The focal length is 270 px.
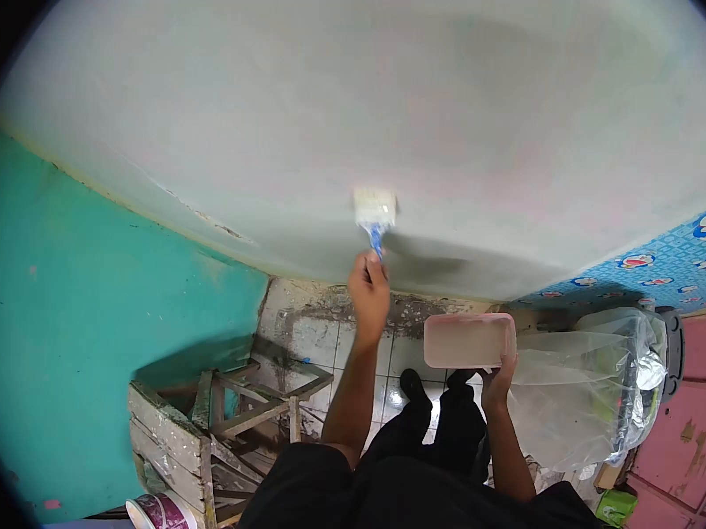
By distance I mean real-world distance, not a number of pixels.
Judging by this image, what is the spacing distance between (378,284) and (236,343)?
1308mm

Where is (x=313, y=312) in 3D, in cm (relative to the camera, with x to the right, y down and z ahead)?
(-22.9, 27.4, 154.8)

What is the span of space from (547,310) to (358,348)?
3.904 feet

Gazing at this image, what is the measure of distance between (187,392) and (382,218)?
1177 mm

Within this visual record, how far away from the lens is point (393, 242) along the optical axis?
66.5 cm

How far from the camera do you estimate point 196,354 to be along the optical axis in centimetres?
107.8

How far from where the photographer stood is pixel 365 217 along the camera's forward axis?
42.5 centimetres

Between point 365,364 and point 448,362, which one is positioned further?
point 448,362

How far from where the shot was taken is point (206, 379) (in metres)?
0.99

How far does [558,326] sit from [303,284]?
144.4cm

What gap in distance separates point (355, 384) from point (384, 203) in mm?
299

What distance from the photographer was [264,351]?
1.57 m

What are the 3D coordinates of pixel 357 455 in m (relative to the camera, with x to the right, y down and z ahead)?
(0.000, 0.350, 0.410)

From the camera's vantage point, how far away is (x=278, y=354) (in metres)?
1.53

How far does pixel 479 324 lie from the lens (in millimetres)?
531

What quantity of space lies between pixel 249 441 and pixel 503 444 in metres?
1.80

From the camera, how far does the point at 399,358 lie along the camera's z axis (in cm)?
136.7

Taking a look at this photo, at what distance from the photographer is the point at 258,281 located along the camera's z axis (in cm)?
152.7

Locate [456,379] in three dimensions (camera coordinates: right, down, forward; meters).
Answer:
(0.515, 0.579, 1.212)
